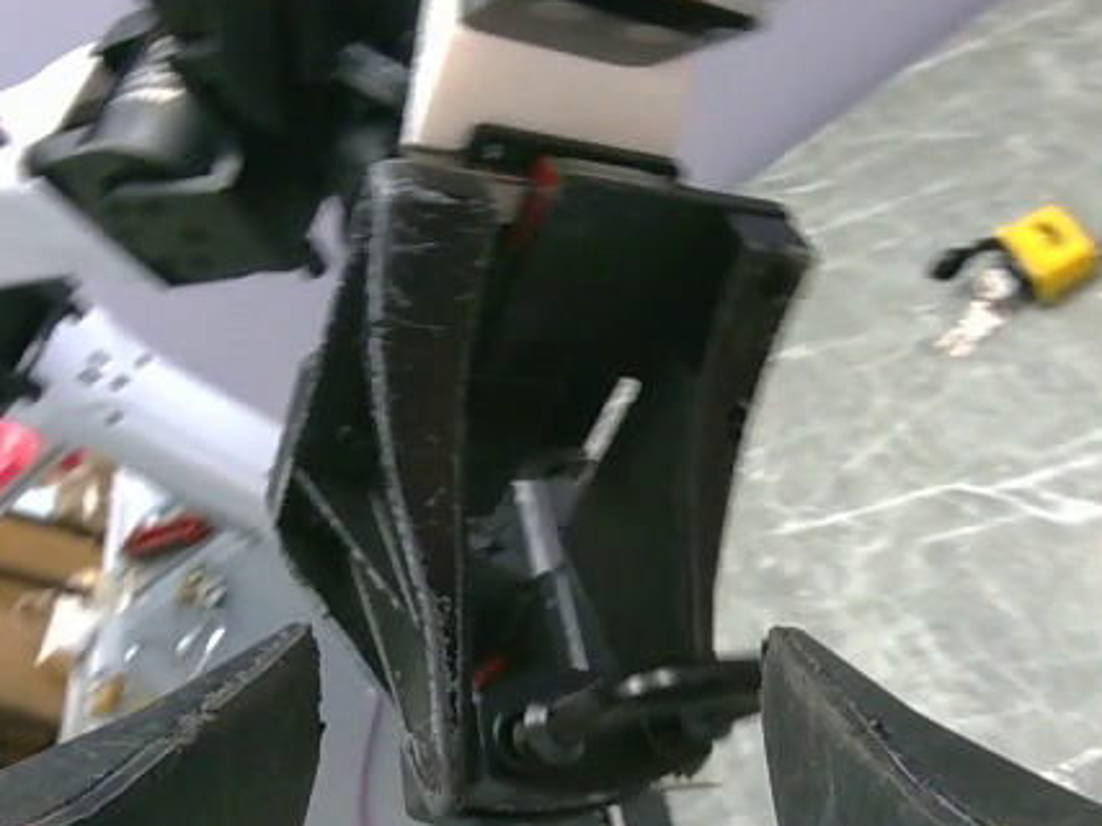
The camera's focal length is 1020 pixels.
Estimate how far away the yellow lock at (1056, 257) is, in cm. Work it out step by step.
Real span ≈ 4.8 cm
Opposite edges: (1029, 215), (1075, 287)
Apparent span = √((1075 − 1029)² + (287 − 215)²) = 85 px
Distance = focal length × real span ÷ apparent span = 1020 × 4.8 ÷ 85 = 57.6 cm
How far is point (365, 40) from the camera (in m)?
0.233
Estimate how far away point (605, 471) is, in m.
0.257
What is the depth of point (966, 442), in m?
0.559
